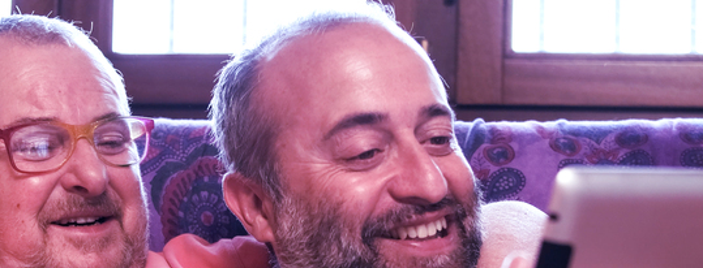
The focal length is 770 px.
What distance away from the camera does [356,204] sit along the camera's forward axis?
47.2 inches

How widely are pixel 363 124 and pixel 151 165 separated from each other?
2.04 feet

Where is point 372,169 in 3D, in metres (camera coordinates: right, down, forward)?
(0.03, 0.06, 1.21)

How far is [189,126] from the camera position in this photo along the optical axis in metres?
1.71

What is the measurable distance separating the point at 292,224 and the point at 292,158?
11cm

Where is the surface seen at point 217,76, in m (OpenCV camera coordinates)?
(-0.37, -0.16, 2.15)

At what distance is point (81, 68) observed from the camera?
144cm

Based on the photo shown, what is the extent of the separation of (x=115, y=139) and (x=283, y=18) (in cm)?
39

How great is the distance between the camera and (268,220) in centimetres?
137

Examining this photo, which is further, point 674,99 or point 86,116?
point 674,99

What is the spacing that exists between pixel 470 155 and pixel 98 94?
2.47ft

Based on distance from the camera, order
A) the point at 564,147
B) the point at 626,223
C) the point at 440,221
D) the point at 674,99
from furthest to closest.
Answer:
the point at 674,99, the point at 564,147, the point at 440,221, the point at 626,223

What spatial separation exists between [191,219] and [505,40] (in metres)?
1.03

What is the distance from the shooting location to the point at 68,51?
1444 mm

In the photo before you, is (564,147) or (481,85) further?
(481,85)

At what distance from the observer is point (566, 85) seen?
2153mm

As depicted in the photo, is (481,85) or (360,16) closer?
(360,16)

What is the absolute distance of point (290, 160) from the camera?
127 centimetres

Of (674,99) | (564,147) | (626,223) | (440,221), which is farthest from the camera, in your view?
(674,99)

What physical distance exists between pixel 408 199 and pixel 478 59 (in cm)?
105

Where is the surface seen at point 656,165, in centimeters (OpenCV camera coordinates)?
(62, 7, 159)

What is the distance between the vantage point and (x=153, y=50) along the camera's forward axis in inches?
90.4

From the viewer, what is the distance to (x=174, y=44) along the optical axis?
7.57ft
